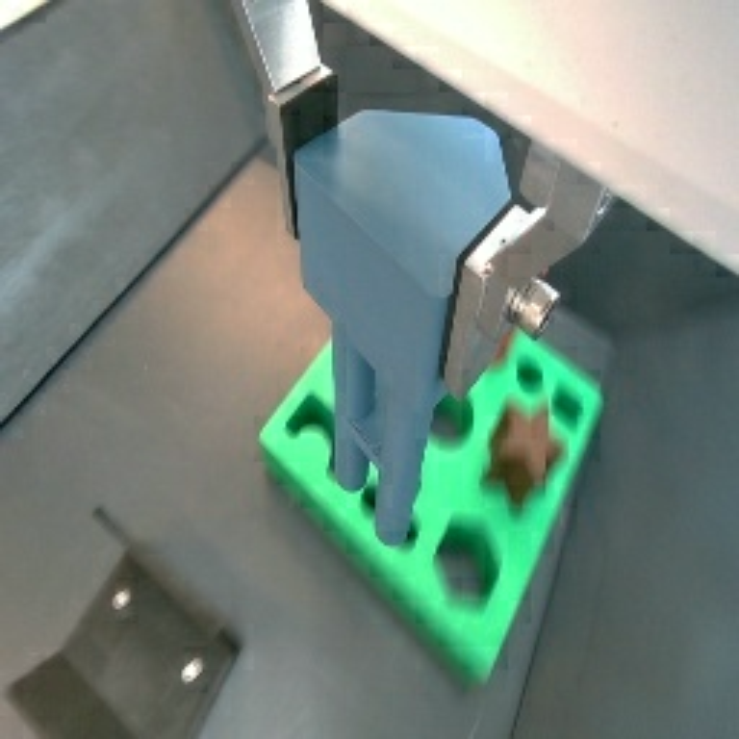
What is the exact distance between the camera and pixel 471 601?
0.39 m

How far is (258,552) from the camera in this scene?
0.40 meters

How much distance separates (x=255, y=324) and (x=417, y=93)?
26.0 centimetres

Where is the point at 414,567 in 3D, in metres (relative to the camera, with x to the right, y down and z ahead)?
(0.042, 0.116, 0.352)

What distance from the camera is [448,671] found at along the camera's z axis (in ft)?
1.21

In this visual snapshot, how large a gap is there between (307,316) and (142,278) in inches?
7.61

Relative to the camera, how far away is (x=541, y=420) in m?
0.35

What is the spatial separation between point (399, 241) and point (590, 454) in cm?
40.8

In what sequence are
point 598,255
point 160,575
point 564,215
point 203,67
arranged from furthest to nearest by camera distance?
point 203,67
point 598,255
point 160,575
point 564,215

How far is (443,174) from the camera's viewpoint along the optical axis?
13.3cm

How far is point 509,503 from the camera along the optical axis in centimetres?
37.6

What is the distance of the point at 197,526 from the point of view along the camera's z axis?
1.327 ft

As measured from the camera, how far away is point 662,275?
45.2 centimetres

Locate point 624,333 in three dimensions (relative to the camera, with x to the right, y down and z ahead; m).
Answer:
(0.296, -0.030, 0.501)

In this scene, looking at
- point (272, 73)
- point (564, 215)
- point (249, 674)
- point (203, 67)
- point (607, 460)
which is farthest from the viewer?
point (203, 67)

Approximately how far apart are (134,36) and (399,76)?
310 millimetres

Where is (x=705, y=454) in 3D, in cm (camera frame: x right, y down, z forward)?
(28.7, 5.3, 37.1)

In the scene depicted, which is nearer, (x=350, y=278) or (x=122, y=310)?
(x=350, y=278)

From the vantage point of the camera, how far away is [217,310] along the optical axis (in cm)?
50.2

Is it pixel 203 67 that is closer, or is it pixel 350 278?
pixel 350 278

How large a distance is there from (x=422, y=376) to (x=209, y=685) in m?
0.31

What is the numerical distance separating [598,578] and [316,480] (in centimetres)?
24.4

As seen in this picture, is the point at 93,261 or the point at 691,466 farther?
the point at 93,261
